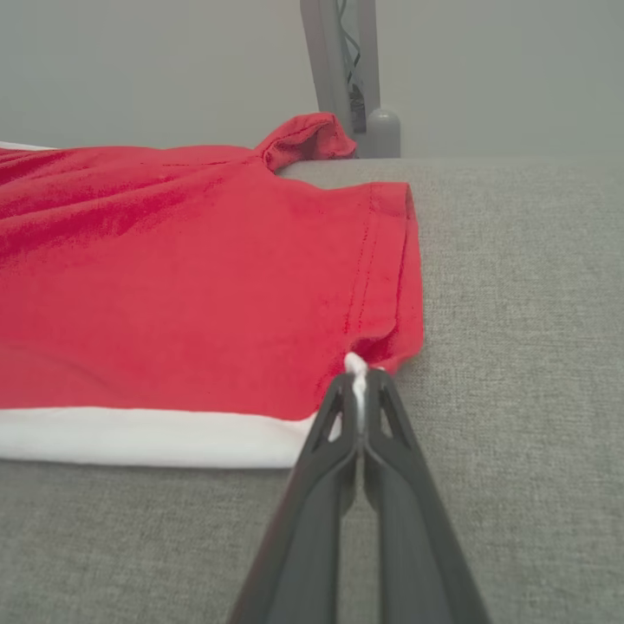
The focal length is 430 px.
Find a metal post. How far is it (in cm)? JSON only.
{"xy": [335, 69], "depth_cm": 43.8}
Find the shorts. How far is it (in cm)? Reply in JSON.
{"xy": [147, 277], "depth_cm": 18.0}
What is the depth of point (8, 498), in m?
0.141
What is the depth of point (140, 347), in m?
0.160
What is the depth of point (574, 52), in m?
0.402
